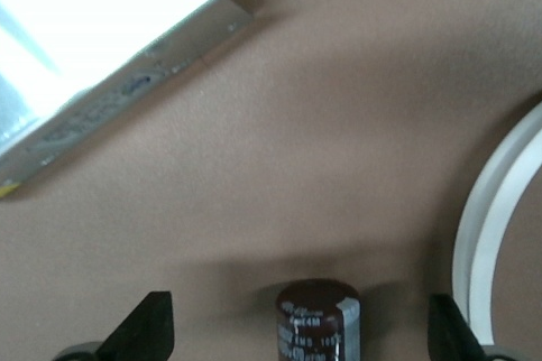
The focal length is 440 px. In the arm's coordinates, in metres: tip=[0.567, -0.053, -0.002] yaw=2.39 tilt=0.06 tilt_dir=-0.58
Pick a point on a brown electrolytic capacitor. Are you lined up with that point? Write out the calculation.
Brown electrolytic capacitor: pixel (319, 351)
Going straight down, the gripper lands at: (300, 317)
Error right in the image ~ 0.009 m
Error up in the image ~ -0.001 m
Image right, in the arm's axes = (cos(yaw), sin(yaw)) = (cos(2.39), sin(2.39)) = (-0.731, 0.683)
Image up, in the arm's axes = (-sin(yaw), cos(yaw)) = (-0.683, -0.731)
Move = error right * image right + error up * image up = 0.009 * (-0.731, 0.683) + (-0.001) * (-0.683, -0.731) = (-0.006, 0.007) m
Target = tip + move = (0.567, -0.053) + (-0.006, 0.007) = (0.561, -0.046) m
Length of the move = sqrt((-0.006)**2 + 0.007**2) = 0.009 m
Lined up (within 0.02 m)? 0.009 < 0.02, so yes
